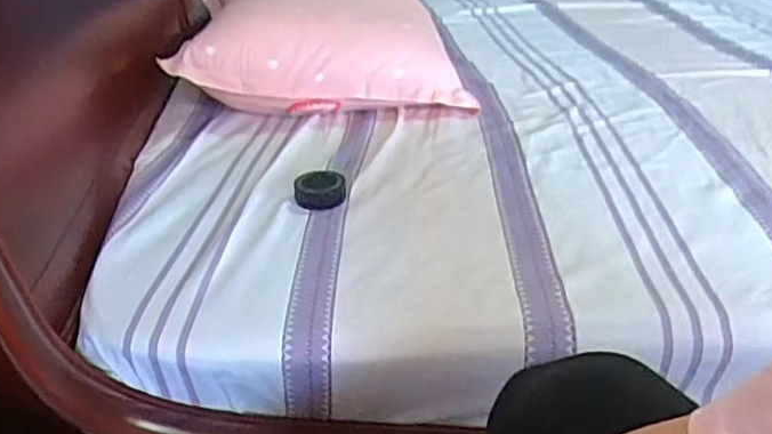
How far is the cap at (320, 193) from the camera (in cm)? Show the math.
Opposite edges: (293, 190), (347, 190)
True span: about 6.3 cm
Apparent span = 347 - 293 = 54 px
Focal length: about 710 px
Depth = focal length * true span / apparent span = 710 * 6.3 / 54 = 82.8 cm
